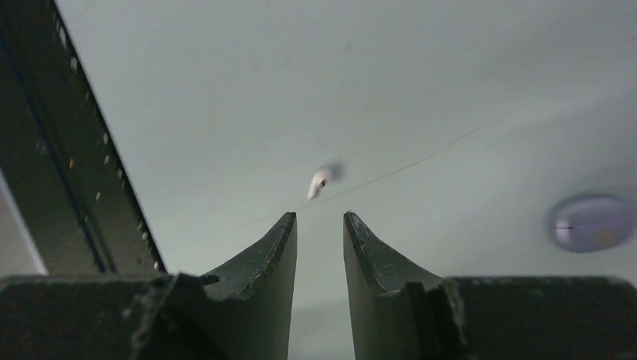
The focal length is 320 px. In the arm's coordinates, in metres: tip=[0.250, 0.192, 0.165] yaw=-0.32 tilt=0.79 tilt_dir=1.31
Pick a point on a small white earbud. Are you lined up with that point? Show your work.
Small white earbud: pixel (321, 180)
Spot straight below the gripper: (331, 183)
Error right in the image ≈ -0.010 m
Error up in the image ≈ 0.003 m
Image right, in the arm's axes = (cos(yaw), sin(yaw)) = (cos(-0.32), sin(-0.32)) = (0.949, -0.315)
Image up, in the arm's axes = (-sin(yaw), cos(yaw)) = (0.315, 0.949)
Move = error right × image right + error up × image up = -0.010 × (0.949, -0.315) + 0.003 × (0.315, 0.949) = (-0.009, 0.006) m
Target = tip + move = (0.250, 0.192) + (-0.009, 0.006) = (0.241, 0.198) m
Distance to move = √((-0.009)² + 0.006²) = 0.011 m
Lined up (within 0.02 m)? 0.011 < 0.02, so yes
